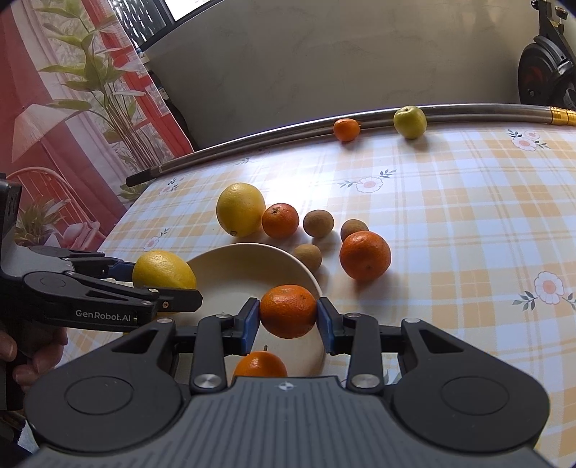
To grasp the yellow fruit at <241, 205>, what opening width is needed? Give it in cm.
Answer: 5 cm
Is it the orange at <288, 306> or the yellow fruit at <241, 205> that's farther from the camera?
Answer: the yellow fruit
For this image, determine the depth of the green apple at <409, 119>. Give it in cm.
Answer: 30 cm
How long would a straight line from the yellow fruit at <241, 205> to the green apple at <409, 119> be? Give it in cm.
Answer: 24 cm
